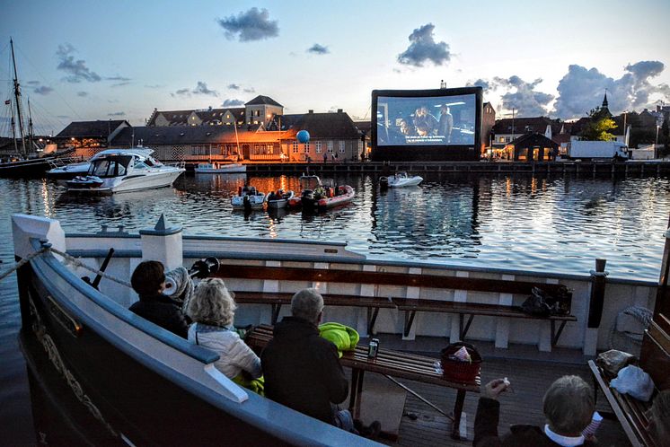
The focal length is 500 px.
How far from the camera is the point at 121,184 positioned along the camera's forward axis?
42281 millimetres

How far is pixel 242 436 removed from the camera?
2.51 m

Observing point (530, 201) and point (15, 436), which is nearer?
point (15, 436)

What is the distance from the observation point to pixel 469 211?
3078 centimetres

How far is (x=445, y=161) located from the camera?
220 feet

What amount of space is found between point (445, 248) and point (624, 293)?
46.5 feet

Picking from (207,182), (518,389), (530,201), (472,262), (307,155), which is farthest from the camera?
(307,155)

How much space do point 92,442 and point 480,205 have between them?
31.6m

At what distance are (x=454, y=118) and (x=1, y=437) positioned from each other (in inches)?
2494

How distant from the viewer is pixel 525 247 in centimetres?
1972

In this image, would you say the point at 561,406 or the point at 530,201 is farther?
the point at 530,201

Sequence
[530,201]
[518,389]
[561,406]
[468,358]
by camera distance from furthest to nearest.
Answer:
[530,201] > [518,389] > [468,358] > [561,406]

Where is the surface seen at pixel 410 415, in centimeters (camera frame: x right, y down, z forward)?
(67, 168, 436)

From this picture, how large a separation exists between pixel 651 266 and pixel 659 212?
14856mm

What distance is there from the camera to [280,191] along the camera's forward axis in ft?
104

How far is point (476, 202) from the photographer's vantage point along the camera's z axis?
35.4 meters

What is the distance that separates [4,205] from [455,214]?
29274mm

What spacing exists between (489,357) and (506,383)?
11.1 ft

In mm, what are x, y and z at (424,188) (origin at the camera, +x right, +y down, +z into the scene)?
(8557, -3397, 47625)

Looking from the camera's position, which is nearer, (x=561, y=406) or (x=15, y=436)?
(x=561, y=406)

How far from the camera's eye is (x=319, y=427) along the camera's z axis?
2.34 meters

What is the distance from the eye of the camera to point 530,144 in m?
78.1

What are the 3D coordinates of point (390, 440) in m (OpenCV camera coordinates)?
(0.43, 1.71, 3.91)
